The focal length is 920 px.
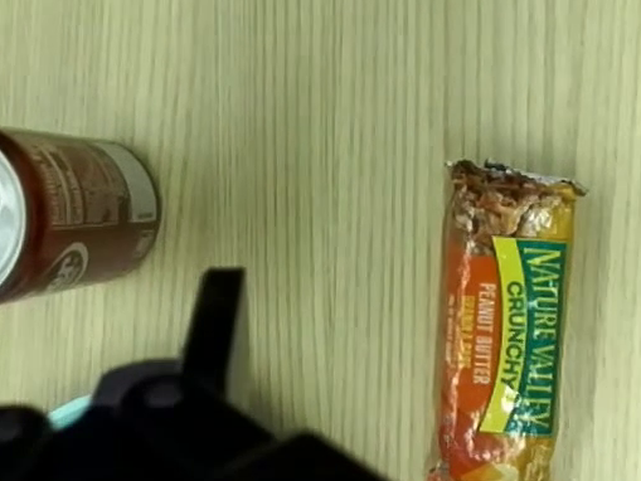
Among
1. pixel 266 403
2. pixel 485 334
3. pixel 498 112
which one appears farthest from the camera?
pixel 266 403

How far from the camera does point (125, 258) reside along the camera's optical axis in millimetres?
335

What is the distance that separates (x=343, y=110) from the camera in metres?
0.346

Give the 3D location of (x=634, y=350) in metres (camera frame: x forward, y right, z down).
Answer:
(0.330, 0.112, 0.039)

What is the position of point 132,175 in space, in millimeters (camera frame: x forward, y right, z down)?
(338, -69, -24)

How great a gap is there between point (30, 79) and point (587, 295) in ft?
0.766

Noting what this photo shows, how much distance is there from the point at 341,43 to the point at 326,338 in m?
0.112

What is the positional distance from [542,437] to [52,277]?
0.170 m

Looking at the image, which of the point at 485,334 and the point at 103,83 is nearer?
the point at 485,334

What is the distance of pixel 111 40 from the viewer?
36.4 cm

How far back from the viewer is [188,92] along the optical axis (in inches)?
14.10

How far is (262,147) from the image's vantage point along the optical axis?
353mm

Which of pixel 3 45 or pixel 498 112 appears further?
pixel 3 45

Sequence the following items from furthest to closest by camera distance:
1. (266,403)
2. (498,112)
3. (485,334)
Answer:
(266,403) → (498,112) → (485,334)

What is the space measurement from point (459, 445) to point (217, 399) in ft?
0.728

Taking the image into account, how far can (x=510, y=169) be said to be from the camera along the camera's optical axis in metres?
0.334

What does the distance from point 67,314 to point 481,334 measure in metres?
0.168

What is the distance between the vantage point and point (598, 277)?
1.085ft

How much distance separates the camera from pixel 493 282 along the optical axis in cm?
31.3

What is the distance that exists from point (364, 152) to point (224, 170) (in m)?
0.055

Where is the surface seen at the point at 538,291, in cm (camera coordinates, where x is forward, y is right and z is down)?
(31.0, 7.3, 1.7)

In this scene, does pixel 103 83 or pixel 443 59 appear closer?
pixel 443 59

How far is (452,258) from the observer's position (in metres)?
0.323
